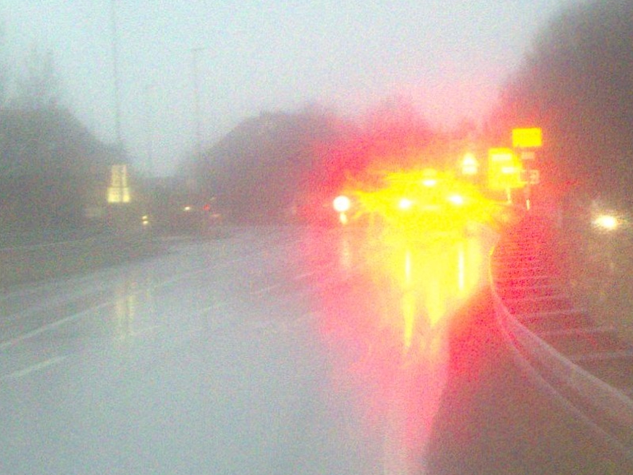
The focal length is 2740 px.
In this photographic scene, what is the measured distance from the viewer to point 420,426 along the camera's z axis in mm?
17741

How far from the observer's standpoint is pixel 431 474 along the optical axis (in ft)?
48.5

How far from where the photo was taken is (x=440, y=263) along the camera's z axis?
245ft

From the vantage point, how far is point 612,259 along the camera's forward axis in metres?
8.35

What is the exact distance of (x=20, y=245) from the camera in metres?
52.5

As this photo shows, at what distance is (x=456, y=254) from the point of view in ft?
245

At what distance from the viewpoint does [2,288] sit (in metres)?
52.5
